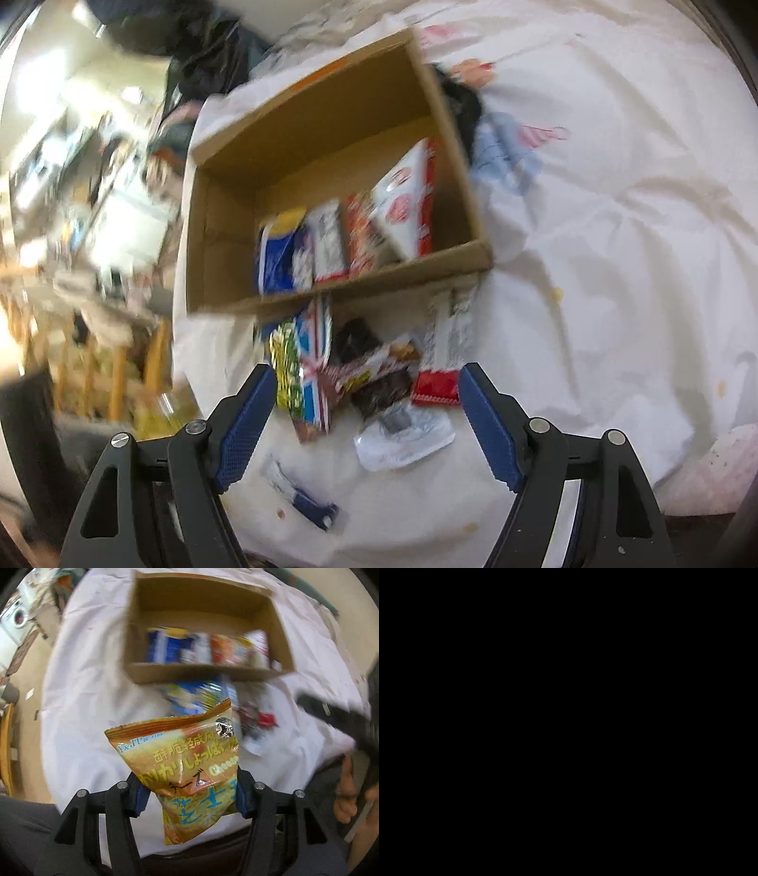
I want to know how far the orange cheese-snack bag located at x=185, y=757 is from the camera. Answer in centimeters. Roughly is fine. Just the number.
8
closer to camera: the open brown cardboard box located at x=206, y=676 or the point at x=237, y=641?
open brown cardboard box located at x=206, y=676
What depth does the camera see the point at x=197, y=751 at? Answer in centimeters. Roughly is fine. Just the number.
8
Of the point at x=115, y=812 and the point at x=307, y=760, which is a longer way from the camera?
point at x=307, y=760
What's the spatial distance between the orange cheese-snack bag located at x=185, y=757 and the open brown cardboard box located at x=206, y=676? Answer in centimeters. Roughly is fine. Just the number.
15
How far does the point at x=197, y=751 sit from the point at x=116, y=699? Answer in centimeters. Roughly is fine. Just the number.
20
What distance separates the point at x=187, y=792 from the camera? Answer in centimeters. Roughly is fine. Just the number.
7
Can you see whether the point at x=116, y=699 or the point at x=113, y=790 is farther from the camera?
point at x=116, y=699
